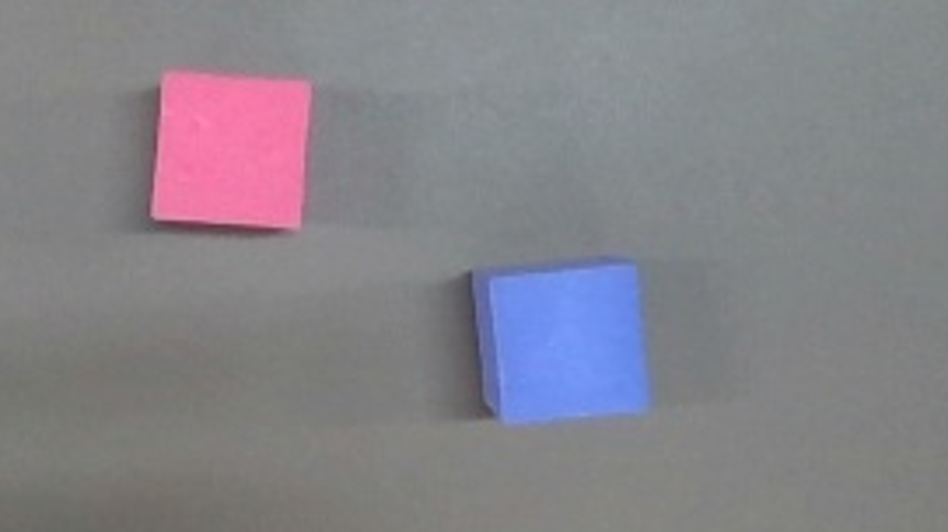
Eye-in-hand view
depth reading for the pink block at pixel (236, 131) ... 537 mm
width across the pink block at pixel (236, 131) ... 58 mm
